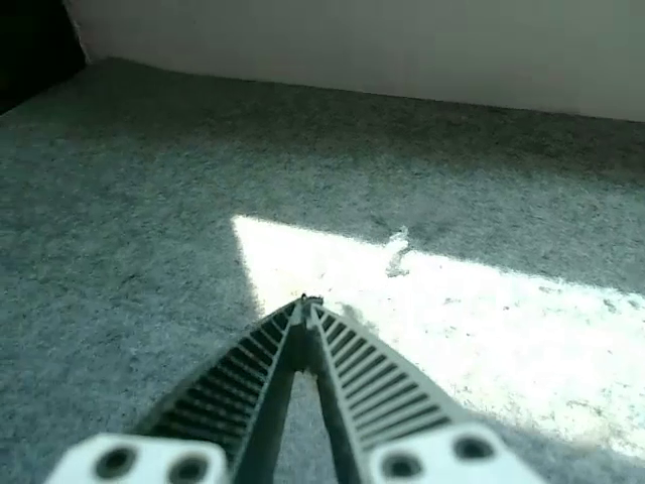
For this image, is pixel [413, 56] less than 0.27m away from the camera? No.
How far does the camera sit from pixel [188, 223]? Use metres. 0.322m.
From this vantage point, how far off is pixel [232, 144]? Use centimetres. 40.0cm.
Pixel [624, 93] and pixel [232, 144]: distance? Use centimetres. 32.9cm.
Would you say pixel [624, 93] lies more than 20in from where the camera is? No.
